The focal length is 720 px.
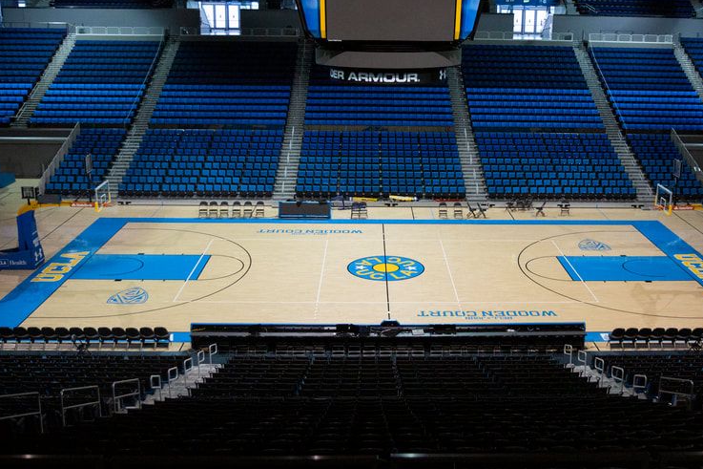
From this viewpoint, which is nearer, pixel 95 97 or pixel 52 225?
pixel 52 225

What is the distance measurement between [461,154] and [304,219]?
8.70 meters

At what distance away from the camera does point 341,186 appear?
29.7m

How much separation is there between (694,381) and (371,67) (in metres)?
9.98

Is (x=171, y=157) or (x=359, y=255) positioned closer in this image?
(x=359, y=255)

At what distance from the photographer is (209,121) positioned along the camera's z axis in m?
33.9

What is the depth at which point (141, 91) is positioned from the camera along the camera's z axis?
35480 mm

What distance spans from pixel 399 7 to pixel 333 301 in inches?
304

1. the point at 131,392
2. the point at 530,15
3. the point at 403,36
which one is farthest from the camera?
the point at 530,15

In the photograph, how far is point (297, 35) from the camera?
126 feet

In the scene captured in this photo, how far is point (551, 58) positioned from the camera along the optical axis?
121 feet

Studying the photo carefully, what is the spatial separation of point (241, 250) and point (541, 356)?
11.6 metres

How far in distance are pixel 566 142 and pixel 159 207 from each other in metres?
18.0

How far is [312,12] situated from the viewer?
16.8m

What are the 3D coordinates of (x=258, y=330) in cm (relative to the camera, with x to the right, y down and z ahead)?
(-205, 212, 1634)

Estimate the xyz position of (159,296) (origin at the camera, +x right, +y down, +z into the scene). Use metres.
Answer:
(-5.17, 1.66, 19.92)

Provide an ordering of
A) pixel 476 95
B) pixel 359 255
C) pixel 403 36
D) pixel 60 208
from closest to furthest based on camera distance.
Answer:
pixel 403 36 < pixel 359 255 < pixel 60 208 < pixel 476 95

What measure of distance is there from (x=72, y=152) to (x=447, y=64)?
2097 centimetres

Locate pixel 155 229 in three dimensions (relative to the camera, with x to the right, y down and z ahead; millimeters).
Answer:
(-6985, -193, 26146)

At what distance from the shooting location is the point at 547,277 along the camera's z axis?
20.8m

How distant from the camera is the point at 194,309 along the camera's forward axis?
18.9 m

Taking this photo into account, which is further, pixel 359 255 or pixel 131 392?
pixel 359 255

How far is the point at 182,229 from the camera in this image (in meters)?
26.2
